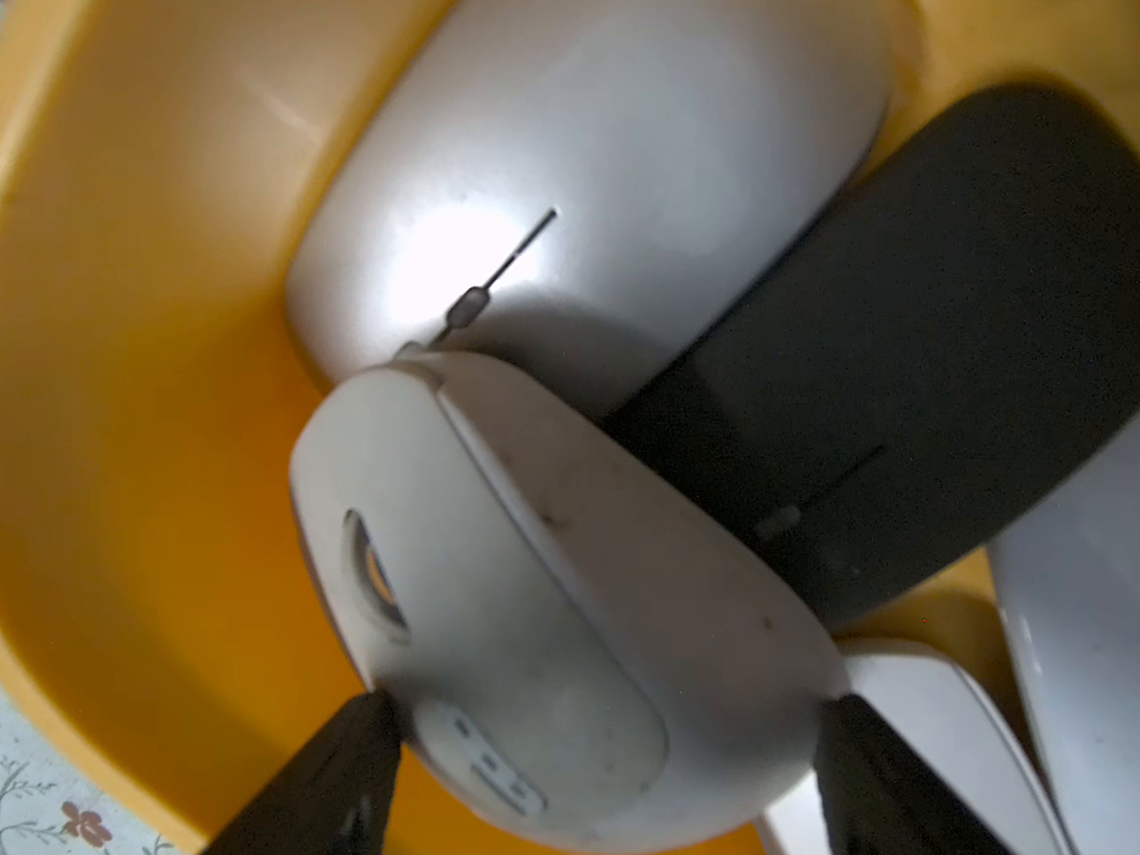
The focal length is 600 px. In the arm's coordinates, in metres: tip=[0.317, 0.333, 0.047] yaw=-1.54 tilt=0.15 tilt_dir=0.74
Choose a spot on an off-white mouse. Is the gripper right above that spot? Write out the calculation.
Off-white mouse: at (551, 601)
Going straight down, the gripper lands at: (620, 726)
Offset right in the picture: about -0.008 m
Offset up in the picture: about 0.028 m
Picture right, in the arm's axes = (cos(yaw), sin(yaw)) = (cos(-1.54), sin(-1.54)) = (0.031, -1.000)
Picture up, in the arm's axes = (-sin(yaw), cos(yaw)) = (1.000, 0.031)
Move = offset right * picture right + offset up * picture up = -0.008 * (0.031, -1.000) + 0.028 * (1.000, 0.031) = (0.028, 0.009) m
New position = tip + move = (0.317, 0.333) + (0.028, 0.009) = (0.345, 0.342) m
Distance to move = sqrt(0.028^2 + 0.009^2) = 0.029 m
Lined up (within 0.02 m)? 0.029 >= 0.02, so no
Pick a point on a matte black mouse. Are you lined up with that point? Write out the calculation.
Matte black mouse: at (936, 345)
Going straight down, the gripper lands at: (620, 726)
Offset right in the picture: about 0.048 m
Offset up in the picture: about 0.055 m
Picture right, in the arm's axes = (cos(yaw), sin(yaw)) = (cos(-1.54), sin(-1.54)) = (0.031, -1.000)
Picture up, in the arm's axes = (-sin(yaw), cos(yaw)) = (1.000, 0.031)
Move = offset right * picture right + offset up * picture up = 0.048 * (0.031, -1.000) + 0.055 * (1.000, 0.031) = (0.056, -0.046) m
New position = tip + move = (0.317, 0.333) + (0.056, -0.046) = (0.373, 0.287) m
Distance to move = sqrt(0.056^2 + (-0.046)^2) = 0.072 m
Lined up (within 0.02 m)? 0.072 >= 0.02, so no
